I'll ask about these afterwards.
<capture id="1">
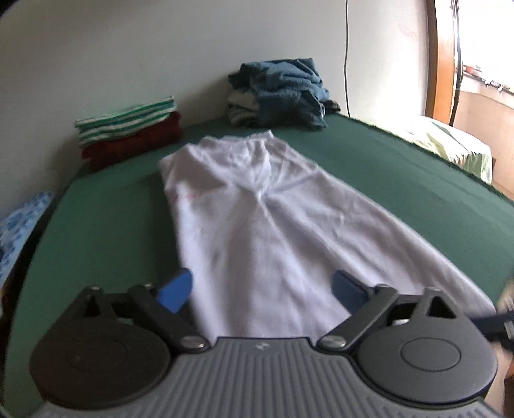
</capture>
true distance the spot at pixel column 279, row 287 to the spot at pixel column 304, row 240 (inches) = 2.6
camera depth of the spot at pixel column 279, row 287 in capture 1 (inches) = 7.6
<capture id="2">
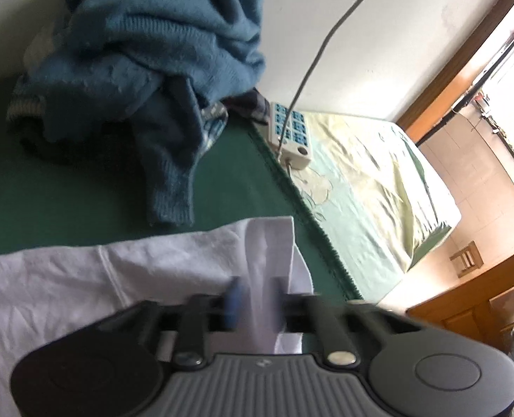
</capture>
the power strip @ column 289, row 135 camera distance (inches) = 18.8
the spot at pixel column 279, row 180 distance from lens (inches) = 10.2
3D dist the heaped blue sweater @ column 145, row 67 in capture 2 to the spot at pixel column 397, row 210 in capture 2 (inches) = 23.4
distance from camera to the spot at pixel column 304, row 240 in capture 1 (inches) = 9.5
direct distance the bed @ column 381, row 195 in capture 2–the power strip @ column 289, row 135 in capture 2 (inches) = 10.5
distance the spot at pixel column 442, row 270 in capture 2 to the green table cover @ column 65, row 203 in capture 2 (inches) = 87.5
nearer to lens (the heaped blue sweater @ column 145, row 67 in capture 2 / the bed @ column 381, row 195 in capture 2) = heaped blue sweater
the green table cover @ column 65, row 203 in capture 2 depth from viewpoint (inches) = 6.4
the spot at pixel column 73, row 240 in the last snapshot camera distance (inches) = 6.0
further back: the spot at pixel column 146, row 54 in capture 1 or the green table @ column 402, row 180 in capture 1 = spot at pixel column 146, row 54 in capture 1
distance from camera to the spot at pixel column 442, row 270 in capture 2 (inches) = 64.7
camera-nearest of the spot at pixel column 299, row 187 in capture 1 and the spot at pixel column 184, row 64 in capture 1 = spot at pixel column 299, row 187 in capture 1
